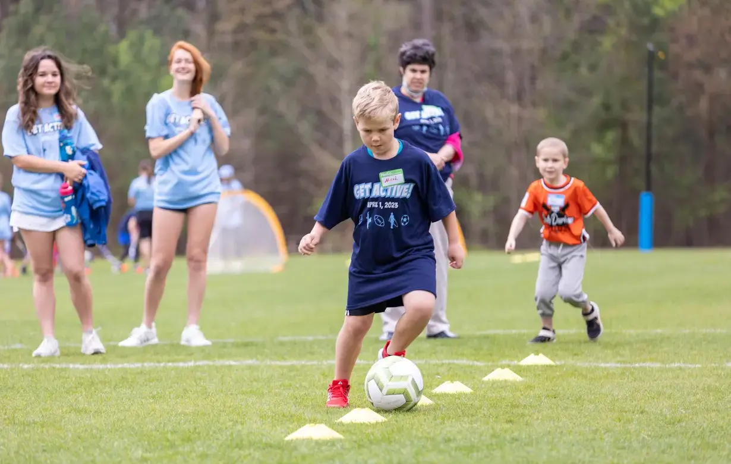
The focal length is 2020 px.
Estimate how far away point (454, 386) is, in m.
10.70
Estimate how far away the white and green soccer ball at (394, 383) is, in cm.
948.4
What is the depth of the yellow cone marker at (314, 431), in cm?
816.4
